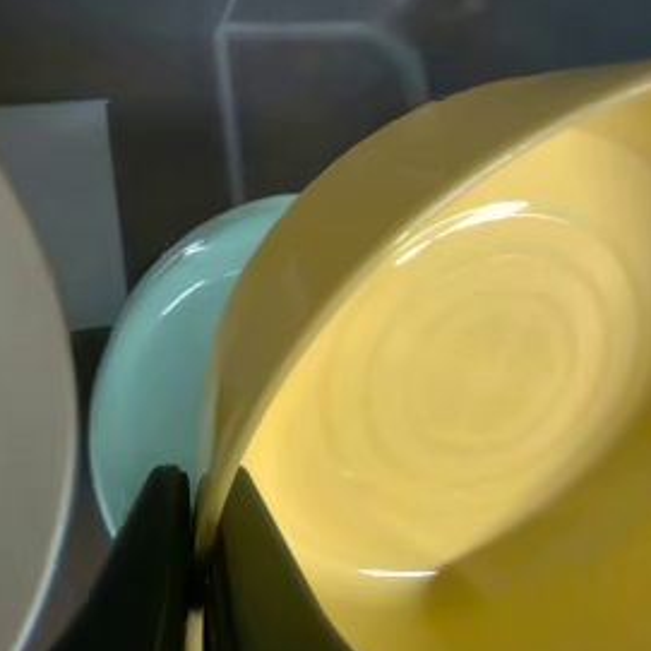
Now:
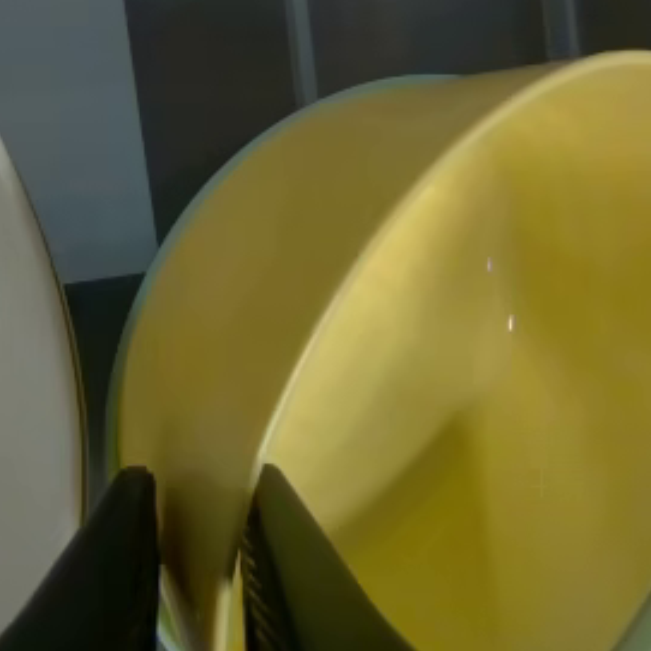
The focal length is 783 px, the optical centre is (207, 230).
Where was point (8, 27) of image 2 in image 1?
[29, 150]
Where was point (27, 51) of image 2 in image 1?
[42, 167]
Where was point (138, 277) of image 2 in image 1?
[109, 328]
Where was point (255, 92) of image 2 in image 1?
[200, 197]
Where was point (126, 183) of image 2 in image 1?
[107, 259]
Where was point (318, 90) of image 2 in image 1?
[245, 196]
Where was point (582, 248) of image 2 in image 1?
hidden
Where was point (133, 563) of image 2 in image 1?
on the gripper
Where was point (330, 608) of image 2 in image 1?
on the gripper
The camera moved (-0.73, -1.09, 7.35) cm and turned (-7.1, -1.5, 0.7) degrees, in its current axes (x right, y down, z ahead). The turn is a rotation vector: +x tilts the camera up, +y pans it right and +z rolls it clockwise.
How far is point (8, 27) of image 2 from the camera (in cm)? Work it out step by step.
Match in image 1: (29, 150)
Lens distortion: small
Corrected for the turn = (29, 150) rotated by (7.1, 1.5, -0.7) degrees = (45, 53)
Parallax in x = 45 - 8 = 37 px
Pixels from centre = 45 - 207 = -162 px
Depth = (focal length · move right - pixels from centre · move ahead) / parallax = (783 · (-0.73) - (-162) · 7.35) / 37 = (-571.59 - (-1190.7)) / 37 = 619.11 / 37 = 16.7 cm
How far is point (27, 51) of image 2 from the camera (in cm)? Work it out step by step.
Match in image 1: (42, 167)
Lens distortion: small
Corrected for the turn = (42, 167) rotated by (7.1, 1.5, -0.7) degrees = (59, 70)
Parallax in x = 59 - 27 = 32 px
Pixels from centre = 59 - 207 = -148 px
Depth = (focal length · move right - pixels from centre · move ahead) / parallax = (783 · (-0.73) - (-148) · 7.35) / 32 = (-571.59 - (-1087.8)) / 32 = 516.21 / 32 = 16.1 cm
